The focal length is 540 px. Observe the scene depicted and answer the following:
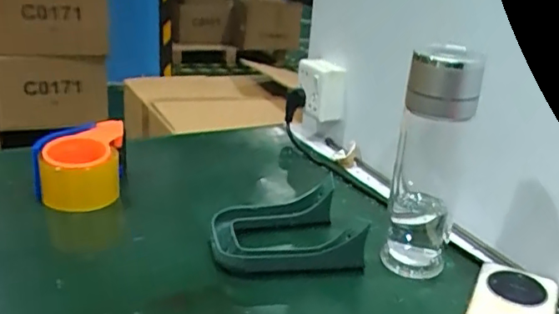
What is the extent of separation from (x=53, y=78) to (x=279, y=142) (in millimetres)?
1668

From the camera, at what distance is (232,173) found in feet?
2.68

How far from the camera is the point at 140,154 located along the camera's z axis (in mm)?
854

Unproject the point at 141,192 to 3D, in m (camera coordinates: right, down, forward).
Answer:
(-0.200, 0.051, 0.787)

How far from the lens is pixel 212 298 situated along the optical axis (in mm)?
544

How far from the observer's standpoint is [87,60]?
2.35 metres

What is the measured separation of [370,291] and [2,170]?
498 millimetres

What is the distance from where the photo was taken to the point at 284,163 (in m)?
0.85

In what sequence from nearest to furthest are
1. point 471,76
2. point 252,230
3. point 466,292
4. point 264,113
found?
point 471,76, point 466,292, point 252,230, point 264,113

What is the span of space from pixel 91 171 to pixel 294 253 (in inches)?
10.91

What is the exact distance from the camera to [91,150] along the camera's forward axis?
69.5 centimetres

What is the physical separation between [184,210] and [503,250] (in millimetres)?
411

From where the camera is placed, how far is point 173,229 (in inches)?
27.98

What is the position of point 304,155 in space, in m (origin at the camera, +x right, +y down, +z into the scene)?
(0.042, -0.002, 0.896)

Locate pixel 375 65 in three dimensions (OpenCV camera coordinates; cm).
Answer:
(18.0, -17.0, 101.3)

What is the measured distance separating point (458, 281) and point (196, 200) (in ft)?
1.24

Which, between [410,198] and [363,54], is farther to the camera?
[363,54]

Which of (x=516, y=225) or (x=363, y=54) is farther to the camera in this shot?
(x=363, y=54)

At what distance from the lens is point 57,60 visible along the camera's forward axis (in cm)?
226.9

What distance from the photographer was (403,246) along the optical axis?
2.052 ft

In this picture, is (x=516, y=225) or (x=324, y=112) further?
(x=324, y=112)

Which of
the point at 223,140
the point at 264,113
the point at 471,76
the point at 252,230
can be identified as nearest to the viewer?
the point at 471,76

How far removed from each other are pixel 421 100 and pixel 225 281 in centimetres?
27.5
